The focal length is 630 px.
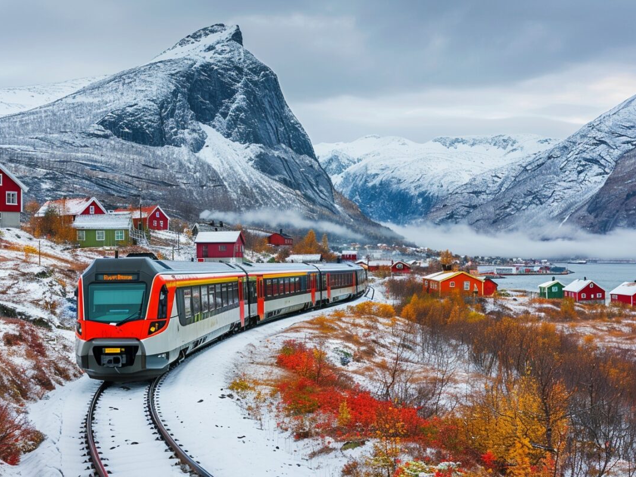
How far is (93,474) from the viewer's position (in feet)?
39.7

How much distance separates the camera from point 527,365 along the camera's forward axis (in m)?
21.1

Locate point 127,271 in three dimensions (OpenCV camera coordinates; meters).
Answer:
(-6.06, 1.06, 19.84)

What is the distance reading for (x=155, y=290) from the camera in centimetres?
1981

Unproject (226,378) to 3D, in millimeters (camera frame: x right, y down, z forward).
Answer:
(-3222, 4957, 22045)

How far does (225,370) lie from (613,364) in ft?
148

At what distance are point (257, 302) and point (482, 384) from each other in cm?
1360

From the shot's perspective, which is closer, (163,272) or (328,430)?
(328,430)

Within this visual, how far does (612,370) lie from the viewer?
5028 centimetres

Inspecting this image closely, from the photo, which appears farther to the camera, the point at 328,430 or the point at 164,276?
the point at 164,276

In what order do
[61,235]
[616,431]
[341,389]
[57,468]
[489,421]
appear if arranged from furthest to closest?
[61,235] > [616,431] > [341,389] > [489,421] > [57,468]

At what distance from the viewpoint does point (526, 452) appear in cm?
1670

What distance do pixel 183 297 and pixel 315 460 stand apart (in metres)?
9.46

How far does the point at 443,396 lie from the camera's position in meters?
29.5

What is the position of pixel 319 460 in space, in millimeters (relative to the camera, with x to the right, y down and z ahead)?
(40, 5250, 14838)

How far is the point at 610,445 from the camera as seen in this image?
20716mm

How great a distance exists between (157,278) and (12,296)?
15201mm

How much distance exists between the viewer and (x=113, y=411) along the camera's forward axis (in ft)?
54.1

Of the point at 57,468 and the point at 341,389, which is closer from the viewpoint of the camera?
the point at 57,468

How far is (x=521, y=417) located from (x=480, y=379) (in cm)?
2018

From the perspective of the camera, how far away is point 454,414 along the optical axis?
22.4 metres

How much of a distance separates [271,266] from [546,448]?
2508 cm

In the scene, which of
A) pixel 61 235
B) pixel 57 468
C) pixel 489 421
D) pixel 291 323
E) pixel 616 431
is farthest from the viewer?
pixel 61 235
